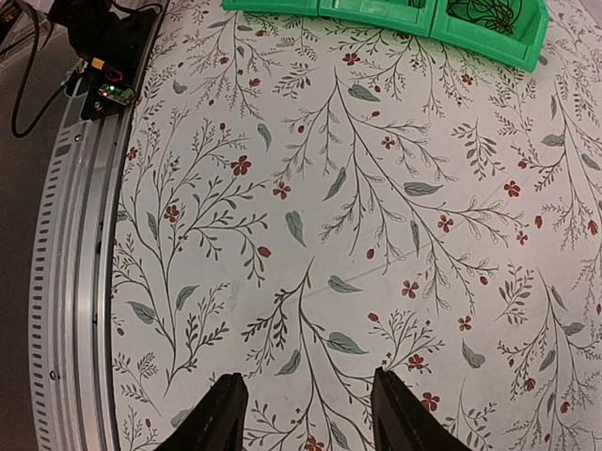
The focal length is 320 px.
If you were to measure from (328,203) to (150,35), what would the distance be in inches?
13.94

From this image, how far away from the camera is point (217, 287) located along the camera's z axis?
0.253m

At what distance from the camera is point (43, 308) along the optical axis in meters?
0.264

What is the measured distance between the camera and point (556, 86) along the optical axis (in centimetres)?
27.4

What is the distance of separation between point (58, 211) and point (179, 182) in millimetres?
166

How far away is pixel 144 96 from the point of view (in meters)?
0.325

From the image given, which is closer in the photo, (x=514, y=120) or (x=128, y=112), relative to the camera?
(x=514, y=120)

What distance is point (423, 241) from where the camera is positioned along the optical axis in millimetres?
245

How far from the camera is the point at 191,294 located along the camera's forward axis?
254 mm

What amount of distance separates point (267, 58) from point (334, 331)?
0.282 meters

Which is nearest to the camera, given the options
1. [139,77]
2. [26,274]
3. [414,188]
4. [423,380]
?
[423,380]

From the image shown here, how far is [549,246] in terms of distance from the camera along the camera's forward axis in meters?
0.229

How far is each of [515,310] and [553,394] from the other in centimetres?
9.2

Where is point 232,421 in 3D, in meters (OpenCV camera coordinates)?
(-0.022, 0.062, 0.085)

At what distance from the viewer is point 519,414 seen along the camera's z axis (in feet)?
0.633

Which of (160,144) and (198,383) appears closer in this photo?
(198,383)

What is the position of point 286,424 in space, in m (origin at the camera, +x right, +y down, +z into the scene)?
(-0.012, 0.156, 0.216)
